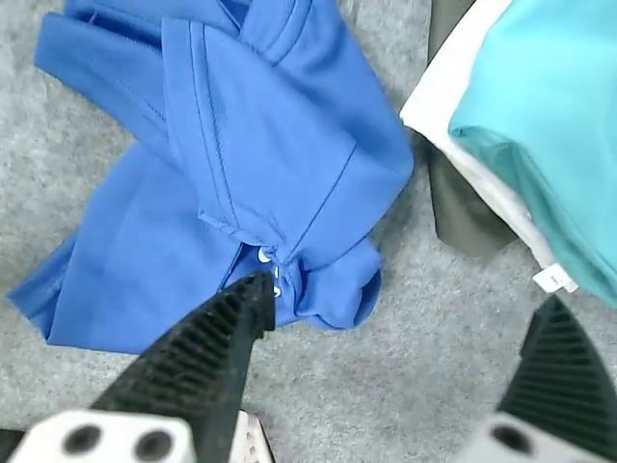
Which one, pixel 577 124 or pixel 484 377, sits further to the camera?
pixel 484 377

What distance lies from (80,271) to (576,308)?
30.2 centimetres

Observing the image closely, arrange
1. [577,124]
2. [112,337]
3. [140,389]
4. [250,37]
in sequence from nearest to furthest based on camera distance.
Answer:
[140,389] → [577,124] → [250,37] → [112,337]

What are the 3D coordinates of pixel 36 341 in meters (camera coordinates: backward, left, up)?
(-0.269, 0.163, -0.071)

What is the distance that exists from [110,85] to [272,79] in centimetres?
8.6

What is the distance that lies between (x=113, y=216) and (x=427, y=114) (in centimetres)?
17.5

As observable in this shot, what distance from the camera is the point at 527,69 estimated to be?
181 millimetres

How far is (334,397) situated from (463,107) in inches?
7.70

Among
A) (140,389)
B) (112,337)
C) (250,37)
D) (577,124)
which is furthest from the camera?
(112,337)

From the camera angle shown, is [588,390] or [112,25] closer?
[588,390]

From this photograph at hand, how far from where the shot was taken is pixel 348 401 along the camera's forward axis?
0.937 feet

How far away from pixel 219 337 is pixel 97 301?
0.18 meters

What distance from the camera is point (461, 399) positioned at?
11.40 inches

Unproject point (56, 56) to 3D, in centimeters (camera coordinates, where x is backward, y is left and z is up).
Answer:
(-21.8, 12.2, 8.4)

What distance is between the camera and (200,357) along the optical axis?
0.10 meters

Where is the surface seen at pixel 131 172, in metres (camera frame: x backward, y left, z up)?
(-0.239, 0.093, 0.029)

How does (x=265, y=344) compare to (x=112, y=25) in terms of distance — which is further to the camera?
(x=265, y=344)

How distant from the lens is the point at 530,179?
0.18 meters

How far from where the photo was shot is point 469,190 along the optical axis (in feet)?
0.77

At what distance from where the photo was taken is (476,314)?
10.79 inches

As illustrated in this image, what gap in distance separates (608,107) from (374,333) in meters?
0.17

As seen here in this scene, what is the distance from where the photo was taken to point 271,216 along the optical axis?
0.688 ft

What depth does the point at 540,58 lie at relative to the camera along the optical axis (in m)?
0.18
